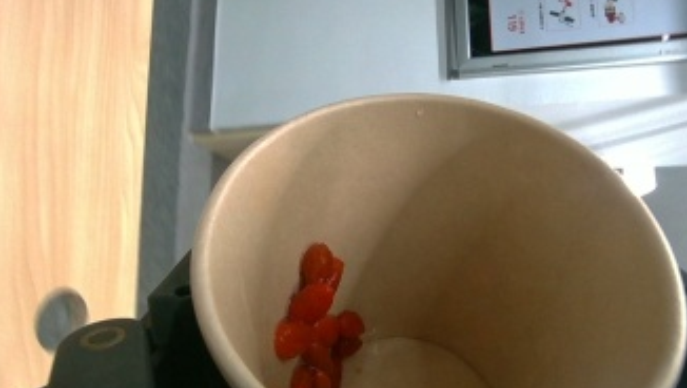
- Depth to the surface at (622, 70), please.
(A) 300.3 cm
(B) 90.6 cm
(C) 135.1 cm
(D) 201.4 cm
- (C) 135.1 cm
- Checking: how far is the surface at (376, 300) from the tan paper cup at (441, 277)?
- 2.3 cm
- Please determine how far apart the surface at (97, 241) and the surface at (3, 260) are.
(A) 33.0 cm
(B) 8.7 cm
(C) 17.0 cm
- (B) 8.7 cm
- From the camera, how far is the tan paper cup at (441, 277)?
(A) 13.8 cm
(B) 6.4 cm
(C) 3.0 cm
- (A) 13.8 cm
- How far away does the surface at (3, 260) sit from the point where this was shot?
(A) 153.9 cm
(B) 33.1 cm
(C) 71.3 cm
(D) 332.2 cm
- (B) 33.1 cm
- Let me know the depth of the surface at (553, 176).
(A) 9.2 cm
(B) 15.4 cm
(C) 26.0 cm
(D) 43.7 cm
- (A) 9.2 cm
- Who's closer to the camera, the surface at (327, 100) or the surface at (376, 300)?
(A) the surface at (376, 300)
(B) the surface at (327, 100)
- (A) the surface at (376, 300)
